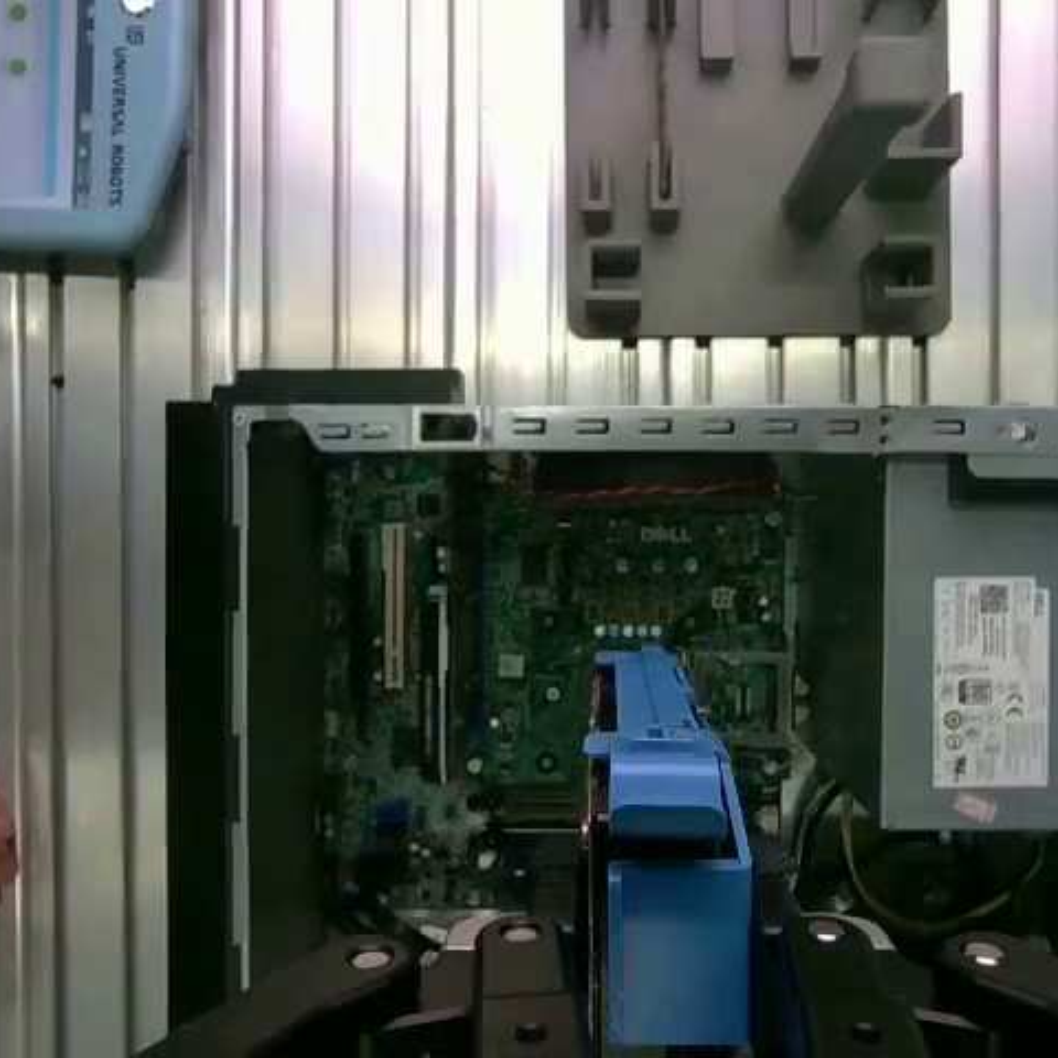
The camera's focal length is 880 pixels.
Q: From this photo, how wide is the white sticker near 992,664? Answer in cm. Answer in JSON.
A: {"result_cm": 4.3}
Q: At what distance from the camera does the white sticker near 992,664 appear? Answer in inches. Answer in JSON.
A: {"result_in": 12.7}
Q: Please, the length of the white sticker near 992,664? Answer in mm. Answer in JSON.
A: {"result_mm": 78}
